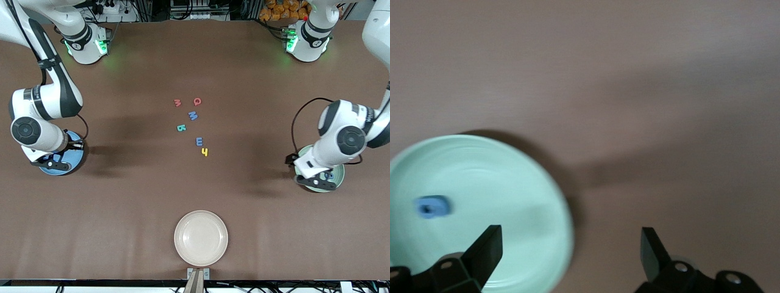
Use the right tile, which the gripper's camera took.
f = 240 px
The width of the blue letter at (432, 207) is 1 in.
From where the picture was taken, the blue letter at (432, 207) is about 10 in away.
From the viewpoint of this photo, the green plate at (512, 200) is 10 in away.
